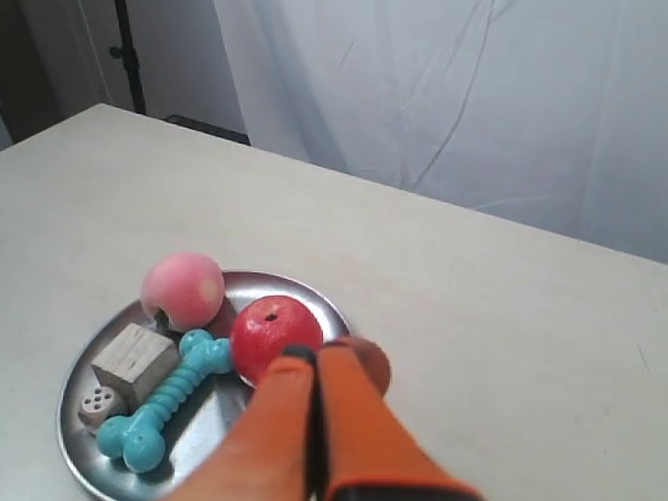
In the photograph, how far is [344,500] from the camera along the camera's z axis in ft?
0.231

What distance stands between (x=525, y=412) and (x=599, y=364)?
87 mm

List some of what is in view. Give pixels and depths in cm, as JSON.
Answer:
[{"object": "red ball", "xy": [273, 333], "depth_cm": 48.3}, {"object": "plate", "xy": [332, 313], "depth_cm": 57.3}, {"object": "dark stand", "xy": [120, 24], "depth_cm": 98.1}]

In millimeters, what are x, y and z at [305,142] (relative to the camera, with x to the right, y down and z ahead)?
(-49, -186, 1029)

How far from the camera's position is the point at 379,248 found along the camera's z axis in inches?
26.56

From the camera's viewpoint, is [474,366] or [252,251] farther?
[252,251]

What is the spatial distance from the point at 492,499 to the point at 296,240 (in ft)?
1.171

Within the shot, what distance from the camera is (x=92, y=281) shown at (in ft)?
2.185

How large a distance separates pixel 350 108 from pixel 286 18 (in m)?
0.163

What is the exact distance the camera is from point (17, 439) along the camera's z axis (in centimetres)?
50.7

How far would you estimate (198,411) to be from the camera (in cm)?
51.2

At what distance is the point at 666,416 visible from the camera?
48.2cm

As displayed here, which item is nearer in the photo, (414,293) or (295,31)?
(414,293)

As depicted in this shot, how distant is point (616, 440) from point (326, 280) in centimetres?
30.1

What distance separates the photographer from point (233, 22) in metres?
0.952

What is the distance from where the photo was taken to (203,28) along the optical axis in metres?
1.201

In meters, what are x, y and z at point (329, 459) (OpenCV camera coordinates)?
(-0.001, 0.031, 0.091)

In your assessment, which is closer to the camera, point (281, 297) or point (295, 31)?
point (281, 297)
